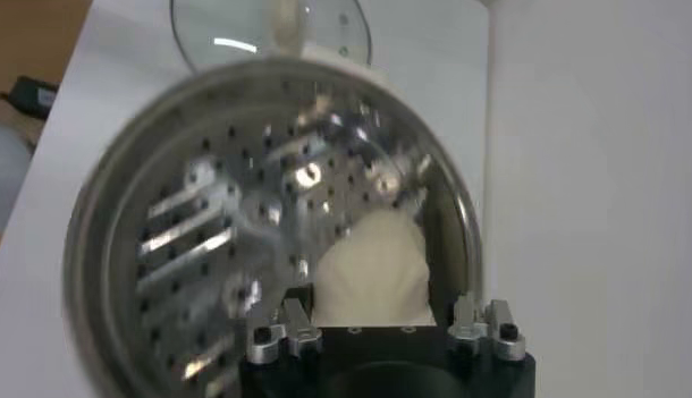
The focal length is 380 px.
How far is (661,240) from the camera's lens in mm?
374

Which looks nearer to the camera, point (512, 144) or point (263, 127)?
point (263, 127)

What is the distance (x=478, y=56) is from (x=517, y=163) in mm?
231

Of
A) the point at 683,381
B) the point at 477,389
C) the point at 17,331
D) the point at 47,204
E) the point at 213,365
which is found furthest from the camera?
the point at 47,204

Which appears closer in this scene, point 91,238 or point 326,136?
point 91,238

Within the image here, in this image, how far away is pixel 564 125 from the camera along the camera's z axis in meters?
0.52

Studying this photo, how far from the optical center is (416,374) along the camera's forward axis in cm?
13.1

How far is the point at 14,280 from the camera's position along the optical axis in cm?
38.1

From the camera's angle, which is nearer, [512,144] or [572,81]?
[572,81]

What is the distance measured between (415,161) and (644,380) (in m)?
0.32

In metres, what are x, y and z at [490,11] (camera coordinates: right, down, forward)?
(0.282, -0.364, 0.722)

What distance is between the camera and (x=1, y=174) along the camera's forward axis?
31.32 inches

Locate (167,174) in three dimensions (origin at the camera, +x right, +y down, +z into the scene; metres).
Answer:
(-0.147, -0.020, 0.311)

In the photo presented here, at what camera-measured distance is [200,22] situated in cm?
51.4

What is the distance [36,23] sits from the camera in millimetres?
1101

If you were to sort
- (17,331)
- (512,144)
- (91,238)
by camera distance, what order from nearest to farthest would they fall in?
(91,238), (17,331), (512,144)

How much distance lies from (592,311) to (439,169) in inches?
10.62

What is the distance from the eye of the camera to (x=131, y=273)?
28.4 centimetres

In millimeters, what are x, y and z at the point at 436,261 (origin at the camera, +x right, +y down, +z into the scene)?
(83, 57, 339)

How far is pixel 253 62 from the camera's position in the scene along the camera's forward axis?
0.28 meters

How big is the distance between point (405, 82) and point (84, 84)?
17.33 inches

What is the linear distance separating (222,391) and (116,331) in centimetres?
9.2

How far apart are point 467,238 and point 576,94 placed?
0.34m
